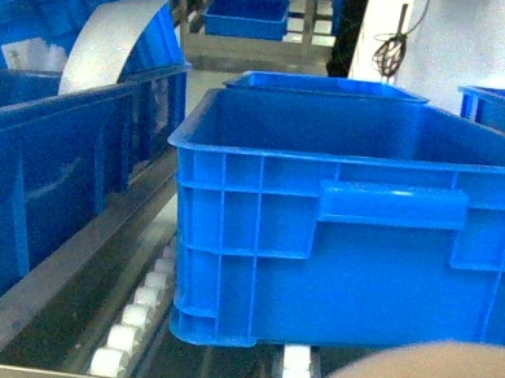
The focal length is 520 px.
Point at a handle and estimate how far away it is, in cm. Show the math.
Location: (348, 201)
Edges: (319, 200), (467, 210)
Size in the image = √((467 − 319)² + (210 − 200)²) = 148 px
Real size ≈ 10.4 cm
Depth = focal length × real size / size in the image = 520 × 10.4 / 148 = 36.5 cm
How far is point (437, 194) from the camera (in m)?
0.363
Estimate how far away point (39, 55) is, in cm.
79.8
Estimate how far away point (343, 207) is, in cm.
36.5
